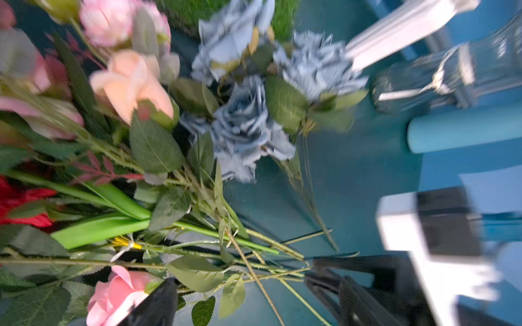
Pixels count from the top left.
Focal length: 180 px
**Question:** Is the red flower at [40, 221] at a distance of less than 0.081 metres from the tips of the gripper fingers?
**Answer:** no

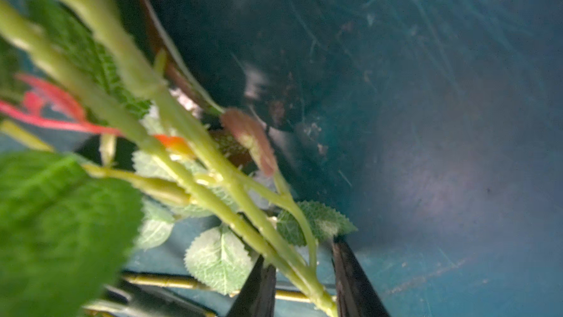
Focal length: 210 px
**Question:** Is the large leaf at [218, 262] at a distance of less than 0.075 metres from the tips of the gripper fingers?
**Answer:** yes

